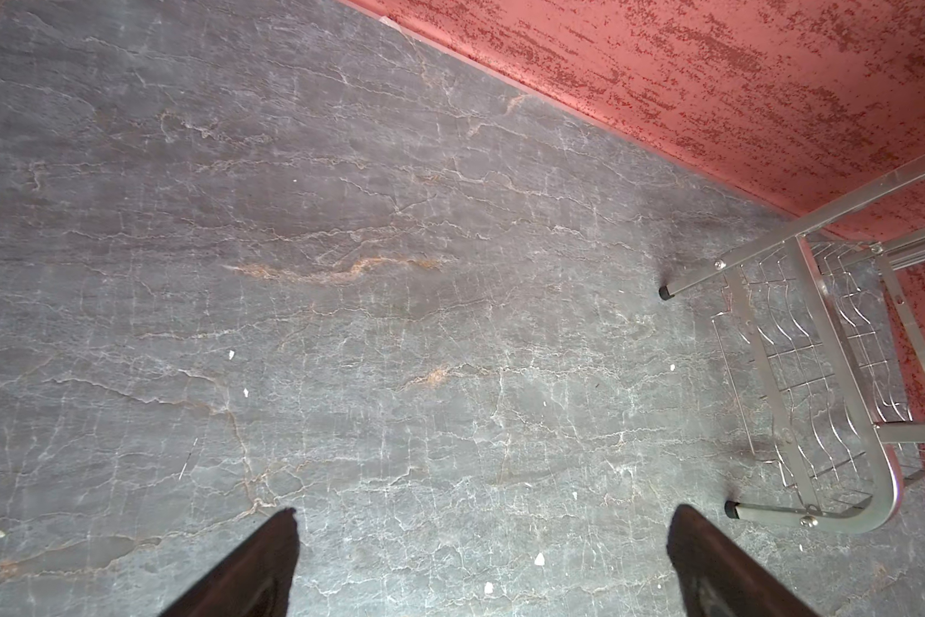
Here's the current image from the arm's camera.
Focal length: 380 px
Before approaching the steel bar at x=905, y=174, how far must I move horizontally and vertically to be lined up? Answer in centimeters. right by 28.5 centimetres, up by 5.3 centimetres
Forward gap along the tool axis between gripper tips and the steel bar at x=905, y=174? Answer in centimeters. 20.3 centimetres
